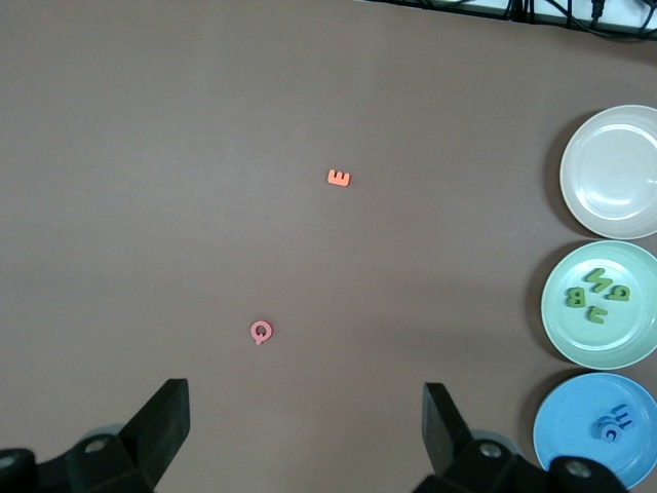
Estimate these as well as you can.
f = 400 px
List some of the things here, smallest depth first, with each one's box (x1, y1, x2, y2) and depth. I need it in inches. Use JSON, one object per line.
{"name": "white plate", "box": [561, 105, 657, 239], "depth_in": 23.8}
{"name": "green letter", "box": [607, 286, 630, 301], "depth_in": 24.0}
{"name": "green letter", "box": [585, 268, 613, 294], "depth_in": 24.1}
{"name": "green letter", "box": [567, 288, 586, 308], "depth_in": 24.1}
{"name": "green letter", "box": [588, 306, 608, 325], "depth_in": 24.2}
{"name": "light green plate", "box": [541, 240, 657, 370], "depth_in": 24.3}
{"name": "blue plate", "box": [534, 373, 657, 488], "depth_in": 24.3}

